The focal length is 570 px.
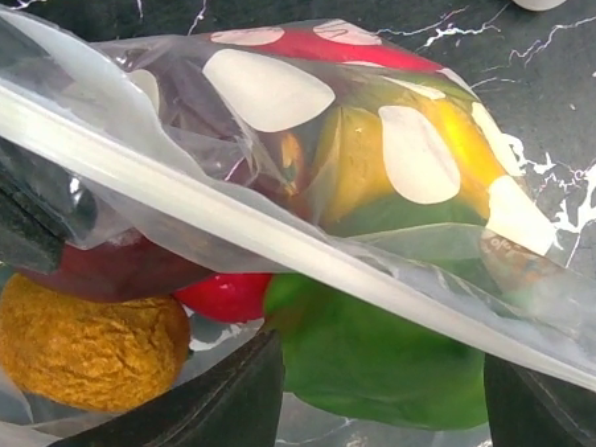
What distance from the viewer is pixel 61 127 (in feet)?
0.269

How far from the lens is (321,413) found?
28.0 cm

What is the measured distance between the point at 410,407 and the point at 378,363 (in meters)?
0.022

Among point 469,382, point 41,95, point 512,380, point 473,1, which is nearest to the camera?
point 41,95

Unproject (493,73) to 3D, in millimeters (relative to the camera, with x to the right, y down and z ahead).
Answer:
(90, -69, 257)

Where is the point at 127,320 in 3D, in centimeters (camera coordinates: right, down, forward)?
(-5.7, 3.4, 20.6)

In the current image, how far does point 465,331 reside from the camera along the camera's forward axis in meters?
0.095

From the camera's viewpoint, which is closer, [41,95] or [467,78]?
[41,95]

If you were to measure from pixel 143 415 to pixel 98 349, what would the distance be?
0.118 metres

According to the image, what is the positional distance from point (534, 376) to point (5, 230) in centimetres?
9.5

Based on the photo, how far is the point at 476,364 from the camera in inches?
5.58

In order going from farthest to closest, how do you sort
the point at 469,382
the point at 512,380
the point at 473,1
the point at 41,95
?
the point at 473,1 > the point at 469,382 > the point at 512,380 > the point at 41,95

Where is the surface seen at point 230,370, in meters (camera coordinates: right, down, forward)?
(-0.013, 0.029, 0.113)

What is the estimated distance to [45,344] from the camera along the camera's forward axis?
202 millimetres

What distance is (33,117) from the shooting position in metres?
0.082

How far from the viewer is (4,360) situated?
0.209 m

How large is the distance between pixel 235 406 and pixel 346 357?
0.053 meters

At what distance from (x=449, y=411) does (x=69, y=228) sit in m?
0.109

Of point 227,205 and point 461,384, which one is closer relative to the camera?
point 227,205

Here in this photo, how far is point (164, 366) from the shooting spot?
0.212m

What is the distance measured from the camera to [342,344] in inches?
5.79

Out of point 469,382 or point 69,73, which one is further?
point 469,382

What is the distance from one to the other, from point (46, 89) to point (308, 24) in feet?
0.616
